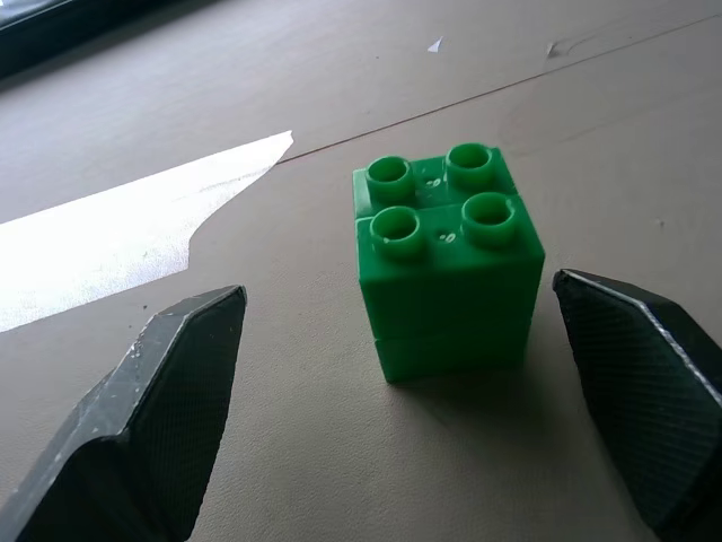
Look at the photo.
| the green cube seen at column 446, row 261 len | 2 inches |
| range to the green cube seen at column 446, row 261 | 3 inches |
